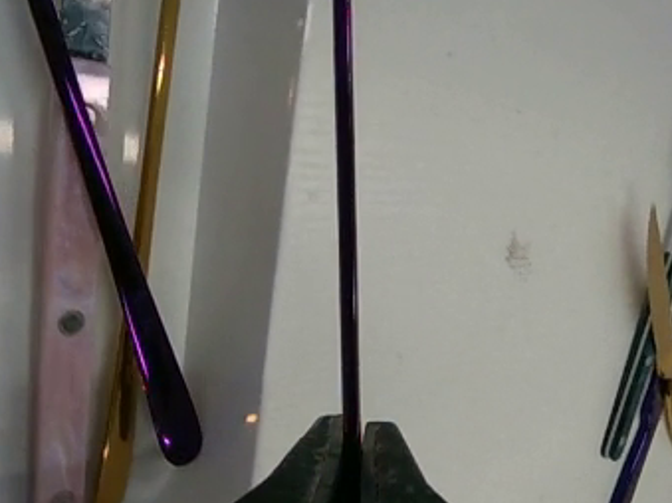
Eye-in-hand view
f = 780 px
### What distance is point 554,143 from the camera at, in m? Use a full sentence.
The estimated depth of point 554,143 from the camera is 0.317 m.

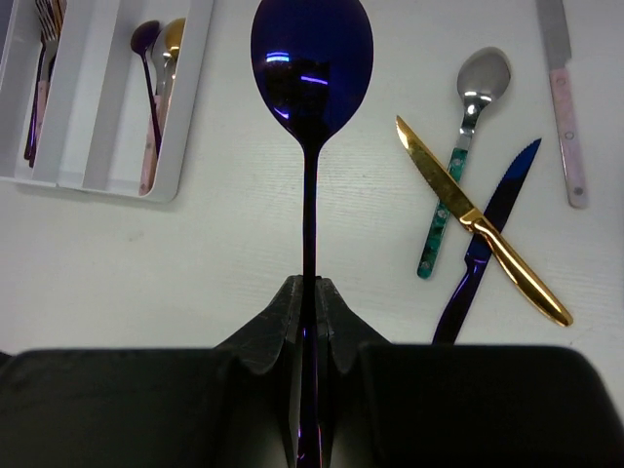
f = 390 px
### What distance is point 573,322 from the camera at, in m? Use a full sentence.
The estimated depth of point 573,322 from the camera is 0.294 m.

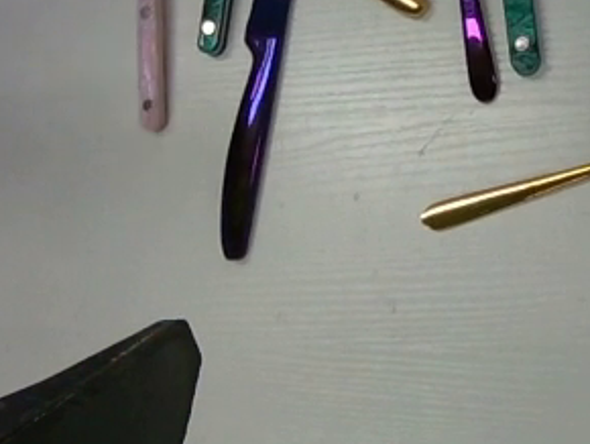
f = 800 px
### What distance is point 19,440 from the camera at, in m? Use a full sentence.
The estimated depth of point 19,440 from the camera is 0.095 m.

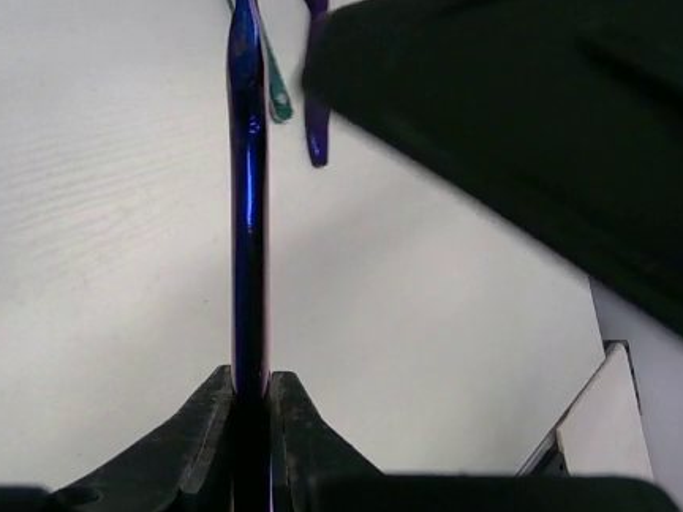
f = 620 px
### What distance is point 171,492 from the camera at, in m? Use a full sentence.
The estimated depth of point 171,492 from the camera is 0.072 m.

